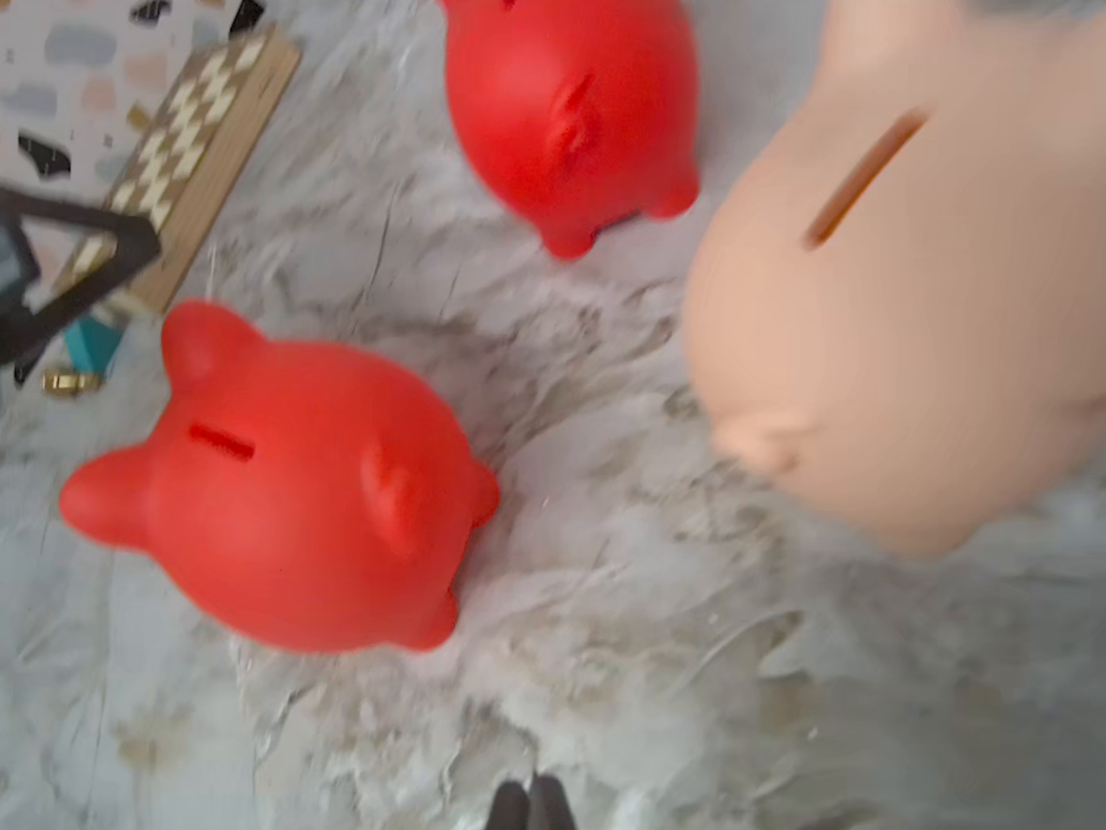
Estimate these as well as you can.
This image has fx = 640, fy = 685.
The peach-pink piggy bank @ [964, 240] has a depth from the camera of 4.6 in.
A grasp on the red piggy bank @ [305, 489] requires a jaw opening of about 4.1 in.
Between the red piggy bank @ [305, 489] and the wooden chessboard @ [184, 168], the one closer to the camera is the red piggy bank.
